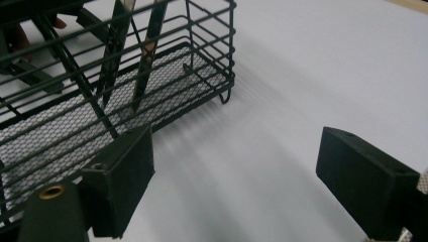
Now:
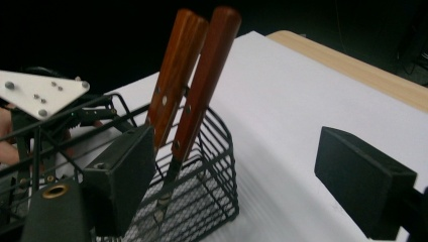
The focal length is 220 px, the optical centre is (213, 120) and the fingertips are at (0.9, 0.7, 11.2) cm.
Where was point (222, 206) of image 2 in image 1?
[211, 83]
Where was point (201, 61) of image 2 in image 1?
out of view
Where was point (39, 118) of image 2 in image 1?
out of view
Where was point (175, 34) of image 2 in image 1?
out of view
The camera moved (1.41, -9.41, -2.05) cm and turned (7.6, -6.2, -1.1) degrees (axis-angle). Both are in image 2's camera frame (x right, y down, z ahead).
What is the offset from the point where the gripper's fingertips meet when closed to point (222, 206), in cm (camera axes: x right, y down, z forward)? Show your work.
Same point in image 1: (211, 83)
Lens distortion: small
With the camera's turn undone = (211, 83) rotated by (-7.6, 6.2, 1.1) degrees = (235, 113)
Shift in y = 113 − 206 = -93 px
Pixels from centre = 113 − 120 = -7 px
Depth = (focal length × move down − pixels from centre × move ahead) ÷ shift = (220 × (-9.41) − (-7) × (-2.05)) ÷ (-93) = (-2070.2 − 14.35) ÷ (-93) = -2084.55 ÷ (-93) = 22.4 cm
Right of the camera = (x − centre x) × depth ÷ focal length = (222 − 213) × 22.4 ÷ 220 = 0.9 cm
Down from the camera = (y − centre y) × depth ÷ focal length = (206 − 120) × 22.4 ÷ 220 = 8.8 cm
From the fingertips = (right, down, depth) − fingertips = (0.9, 8.8, 22.4) − (0.9, 0.7, 11.2) = (0.0, 8.1, 11.2) cm
Is that point where the fingertips would close? no
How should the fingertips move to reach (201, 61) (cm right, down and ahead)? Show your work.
Same point in image 1: out of view, so can't triangulate
Depth by eye ≈ 12.5 cm
Right of the camera = (x − centre x) × depth ÷ focal length = (201 − 213) × 12.5 ÷ 220 = -0.7 cm
Down from the camera = (y − centre y) × depth ÷ focal length = (61 − 120) × 12.5 ÷ 220 = -3.4 cm
From the fingertips = (right, down, depth) − fingertips = (-0.7, -3.4, 12.5) − (0.9, 0.7, 11.2) = (-1.6, -4.1, 1.3) cm
Is that point where the fingertips would close? no
